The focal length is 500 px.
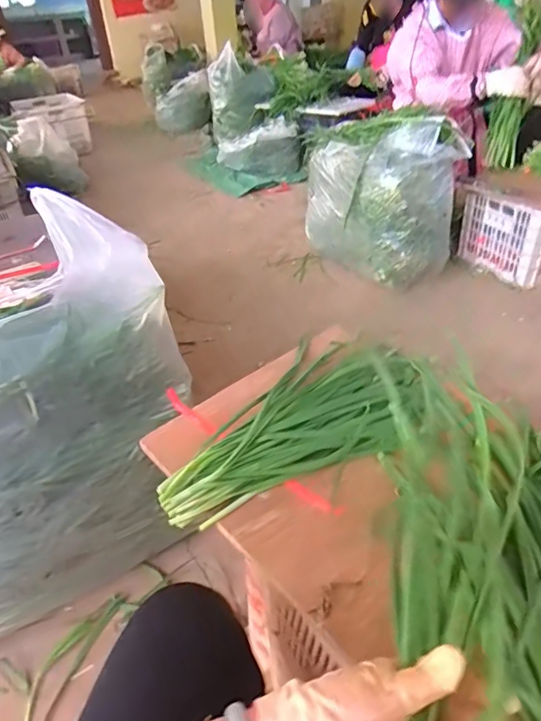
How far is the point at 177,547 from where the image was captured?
37.90 inches

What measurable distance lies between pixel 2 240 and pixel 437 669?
1.339 m

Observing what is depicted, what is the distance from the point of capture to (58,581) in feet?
2.666

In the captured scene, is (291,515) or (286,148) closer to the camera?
(291,515)

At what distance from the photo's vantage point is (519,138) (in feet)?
5.751

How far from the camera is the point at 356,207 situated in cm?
163.3

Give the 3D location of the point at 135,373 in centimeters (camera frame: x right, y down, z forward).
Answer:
(-22.0, 2.1, 81.5)

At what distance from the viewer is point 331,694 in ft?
1.086

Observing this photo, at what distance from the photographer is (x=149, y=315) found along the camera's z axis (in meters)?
0.822

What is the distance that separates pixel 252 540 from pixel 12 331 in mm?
421

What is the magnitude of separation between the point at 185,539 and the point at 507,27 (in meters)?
1.995

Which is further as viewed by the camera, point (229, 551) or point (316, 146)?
point (316, 146)

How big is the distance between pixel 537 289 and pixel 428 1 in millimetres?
1034

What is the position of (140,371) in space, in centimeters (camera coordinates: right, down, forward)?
(-21.3, 1.8, 82.0)

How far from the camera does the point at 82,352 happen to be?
0.740 m

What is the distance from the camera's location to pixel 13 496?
0.735m

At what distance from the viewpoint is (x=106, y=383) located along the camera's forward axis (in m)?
0.784

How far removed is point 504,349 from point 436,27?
3.830 feet

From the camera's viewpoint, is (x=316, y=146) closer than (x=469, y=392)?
No

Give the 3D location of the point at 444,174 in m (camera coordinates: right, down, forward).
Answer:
(0.537, -0.573, 1.536)

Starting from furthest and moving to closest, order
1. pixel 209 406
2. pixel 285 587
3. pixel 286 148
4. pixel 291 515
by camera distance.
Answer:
pixel 286 148 > pixel 209 406 > pixel 291 515 > pixel 285 587

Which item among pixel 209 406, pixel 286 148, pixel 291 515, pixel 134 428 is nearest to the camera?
pixel 291 515

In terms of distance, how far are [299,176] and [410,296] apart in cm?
147.3
